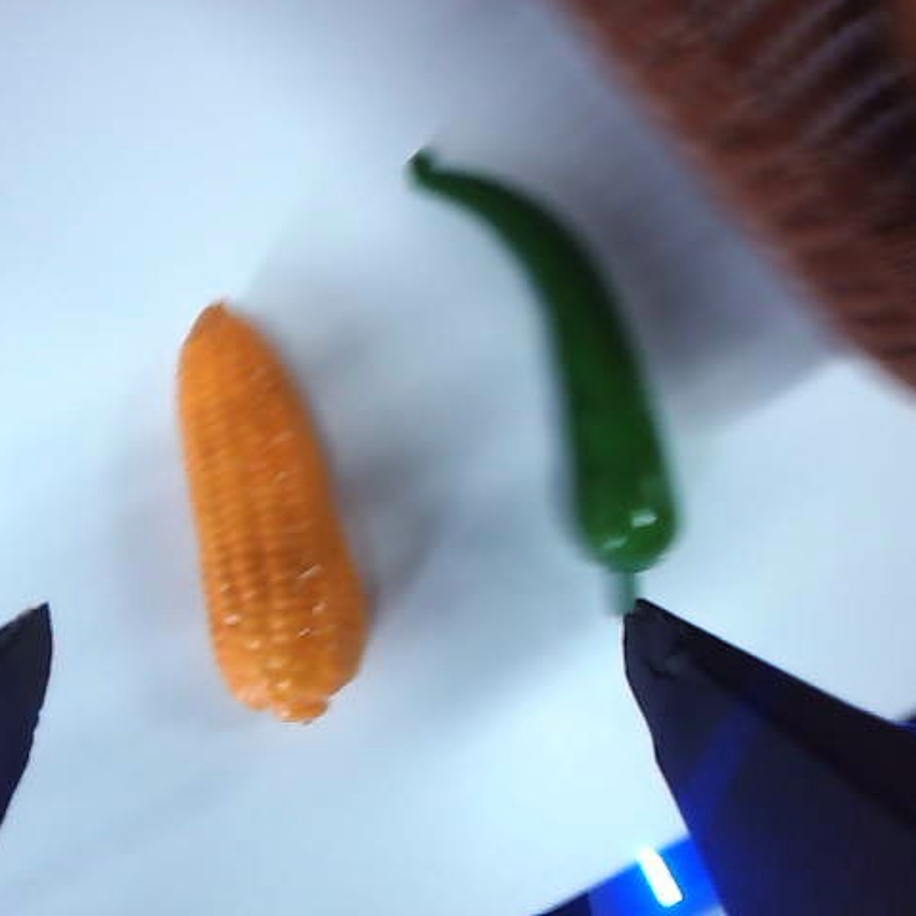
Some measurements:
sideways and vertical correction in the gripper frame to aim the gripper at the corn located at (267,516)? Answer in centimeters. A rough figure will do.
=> Left 2 cm, down 3 cm.
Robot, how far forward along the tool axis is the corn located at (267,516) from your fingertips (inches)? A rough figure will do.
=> Around 5 in.
